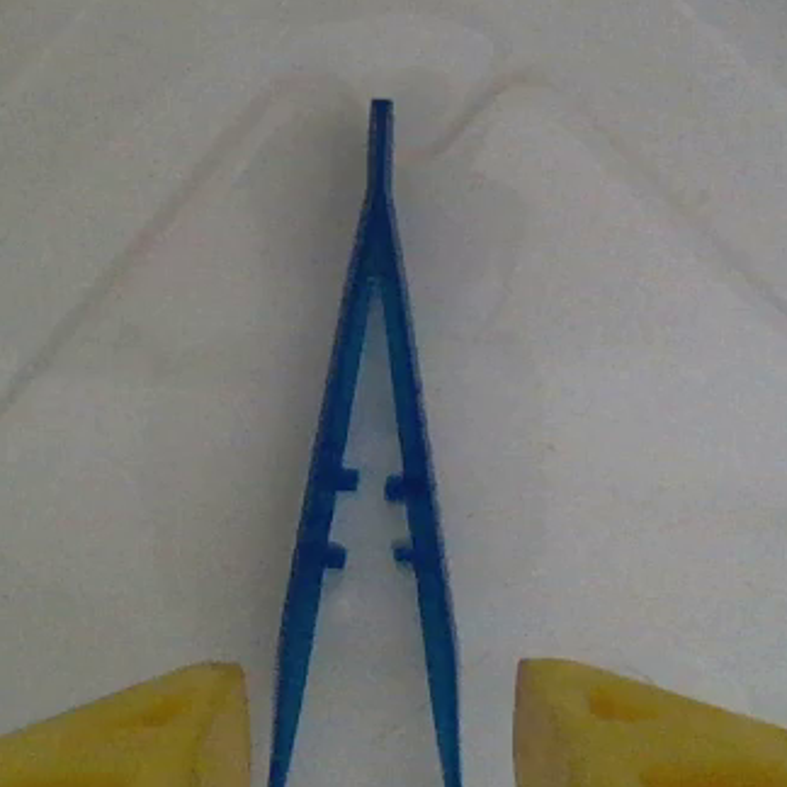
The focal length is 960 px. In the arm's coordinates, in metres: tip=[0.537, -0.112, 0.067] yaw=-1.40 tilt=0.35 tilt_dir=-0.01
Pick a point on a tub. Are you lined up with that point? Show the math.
Tub: pixel (776, 491)
Where the gripper would land: (359, 575)
Offset right in the picture ≈ 0.058 m
Offset up in the picture ≈ 0.010 m
Picture right, in the arm's axes = (cos(yaw), sin(yaw)) = (cos(-1.40), sin(-1.40)) = (0.170, -0.985)
Picture up, in the arm's axes = (-sin(yaw), cos(yaw)) = (0.985, 0.170)
Move = offset right × picture right + offset up × picture up = 0.058 × (0.170, -0.985) + 0.010 × (0.985, 0.170) = (0.020, -0.055) m
Goal = tip + move = (0.537, -0.112) + (0.020, -0.055) = (0.557, -0.167) m
Length of the move = √(0.020² + (-0.055)²) = 0.059 m
Lined up (within 0.02 m)? 0.059 ≥ 0.02, so no
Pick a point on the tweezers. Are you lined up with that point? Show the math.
Tweezers: pixel (421, 489)
Where the gripper would land: (359, 575)
Offset right in the picture ≈ 0.008 m
Offset up in the picture ≈ 0.013 m
Picture right, in the arm's axes = (cos(yaw), sin(yaw)) = (cos(-1.40), sin(-1.40)) = (0.170, -0.985)
Picture up, in the arm's axes = (-sin(yaw), cos(yaw)) = (0.985, 0.170)
Move = offset right × picture right + offset up × picture up = 0.008 × (0.170, -0.985) + 0.013 × (0.985, 0.170) = (0.014, -0.006) m
Goal = tip + move = (0.537, -0.112) + (0.014, -0.006) = (0.551, -0.118) m
Length of the move = √(0.014² + (-0.006)²) = 0.015 m
Lined up (within 0.02 m)? 0.015 < 0.02, so yes
